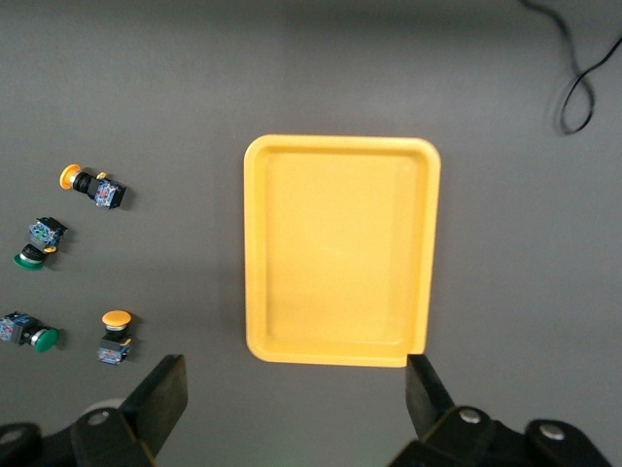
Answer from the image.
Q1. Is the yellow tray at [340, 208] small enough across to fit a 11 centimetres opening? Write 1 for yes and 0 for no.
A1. 0

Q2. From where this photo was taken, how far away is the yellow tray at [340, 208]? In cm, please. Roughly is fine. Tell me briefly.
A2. Somewhere near 55 centimetres.

